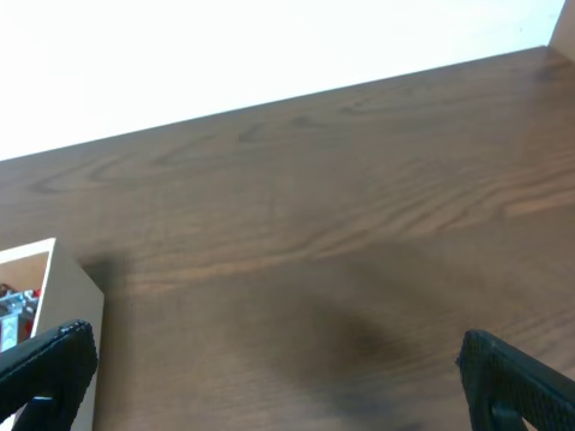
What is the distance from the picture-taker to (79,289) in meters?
0.377

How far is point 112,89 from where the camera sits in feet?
1.981

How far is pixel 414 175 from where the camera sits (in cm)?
50.2

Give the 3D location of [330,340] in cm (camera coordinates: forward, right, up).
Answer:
(36.5, 4.0, -11.6)

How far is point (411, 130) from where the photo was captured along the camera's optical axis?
56.9 centimetres

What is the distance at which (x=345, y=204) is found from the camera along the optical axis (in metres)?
0.483

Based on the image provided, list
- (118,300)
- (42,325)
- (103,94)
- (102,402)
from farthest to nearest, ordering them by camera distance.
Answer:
(103,94)
(118,300)
(102,402)
(42,325)

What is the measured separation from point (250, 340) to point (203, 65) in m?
0.434

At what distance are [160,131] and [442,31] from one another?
493 millimetres

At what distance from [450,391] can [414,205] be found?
214 mm

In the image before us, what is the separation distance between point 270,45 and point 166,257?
0.366 metres

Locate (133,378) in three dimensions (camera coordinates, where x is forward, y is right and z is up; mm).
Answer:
(361, -145, -154)

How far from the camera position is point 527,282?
14.97 inches

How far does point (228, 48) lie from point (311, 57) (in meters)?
0.134

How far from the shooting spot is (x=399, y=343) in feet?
1.163

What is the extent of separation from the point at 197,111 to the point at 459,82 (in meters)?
0.436

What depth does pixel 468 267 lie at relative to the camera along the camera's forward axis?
1.315ft

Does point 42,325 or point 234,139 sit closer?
point 42,325

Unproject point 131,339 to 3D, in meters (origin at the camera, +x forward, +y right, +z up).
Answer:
(0.390, -0.159, -0.126)

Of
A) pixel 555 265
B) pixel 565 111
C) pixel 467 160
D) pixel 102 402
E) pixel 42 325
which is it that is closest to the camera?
pixel 42 325

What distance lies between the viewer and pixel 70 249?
0.488m

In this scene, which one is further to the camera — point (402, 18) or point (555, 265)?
point (402, 18)

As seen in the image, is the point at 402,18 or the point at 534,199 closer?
the point at 534,199
